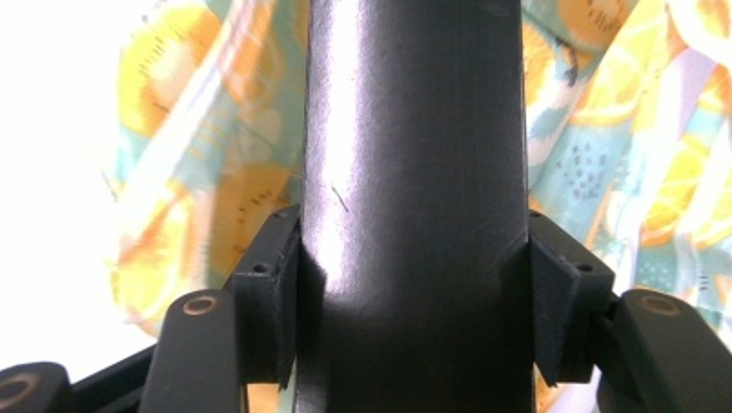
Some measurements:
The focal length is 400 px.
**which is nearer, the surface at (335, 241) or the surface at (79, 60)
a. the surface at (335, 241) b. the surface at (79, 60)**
a.

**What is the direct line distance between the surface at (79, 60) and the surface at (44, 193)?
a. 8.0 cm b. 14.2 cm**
a.

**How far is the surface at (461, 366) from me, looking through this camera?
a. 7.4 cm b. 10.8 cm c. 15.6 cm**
a.

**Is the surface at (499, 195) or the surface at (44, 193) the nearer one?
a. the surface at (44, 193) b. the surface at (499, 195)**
b.

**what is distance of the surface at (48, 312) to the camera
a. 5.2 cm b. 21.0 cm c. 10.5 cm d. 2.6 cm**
b.

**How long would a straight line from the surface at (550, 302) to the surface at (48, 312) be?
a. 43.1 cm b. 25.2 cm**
b.

